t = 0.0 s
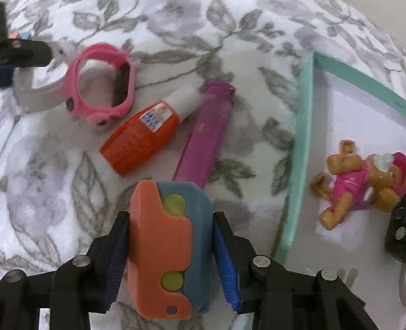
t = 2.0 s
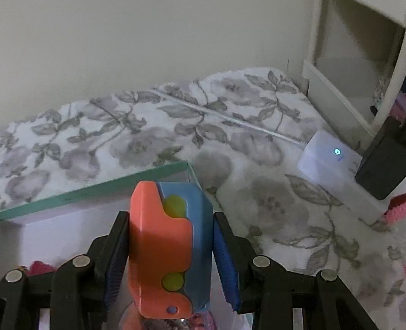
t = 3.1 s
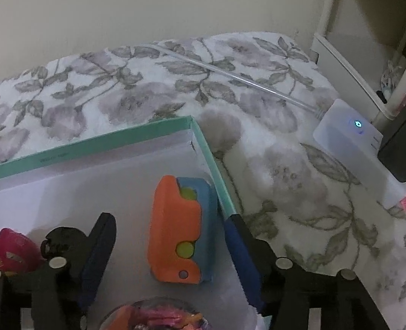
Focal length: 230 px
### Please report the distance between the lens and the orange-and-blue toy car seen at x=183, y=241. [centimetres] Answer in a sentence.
It's roughly 13 cm from the lens.

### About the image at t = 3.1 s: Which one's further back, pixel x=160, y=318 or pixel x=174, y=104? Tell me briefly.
pixel x=174, y=104

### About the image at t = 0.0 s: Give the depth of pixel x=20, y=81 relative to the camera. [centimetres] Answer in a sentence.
The depth is 11 cm.

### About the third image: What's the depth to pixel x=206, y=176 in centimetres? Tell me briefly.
Maybe 17 cm.

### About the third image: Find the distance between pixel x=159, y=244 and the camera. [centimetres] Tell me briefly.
13 cm from the camera.

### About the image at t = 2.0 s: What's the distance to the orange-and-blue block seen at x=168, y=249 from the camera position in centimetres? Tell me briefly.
About 10 cm.

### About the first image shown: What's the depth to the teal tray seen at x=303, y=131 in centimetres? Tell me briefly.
Depth: 14 cm.

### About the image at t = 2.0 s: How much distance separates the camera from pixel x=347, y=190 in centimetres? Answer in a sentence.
Its depth is about 20 cm.

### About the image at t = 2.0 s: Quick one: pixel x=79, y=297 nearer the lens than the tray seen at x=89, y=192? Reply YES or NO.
YES

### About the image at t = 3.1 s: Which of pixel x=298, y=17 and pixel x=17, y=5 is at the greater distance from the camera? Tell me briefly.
Looks like pixel x=298, y=17.

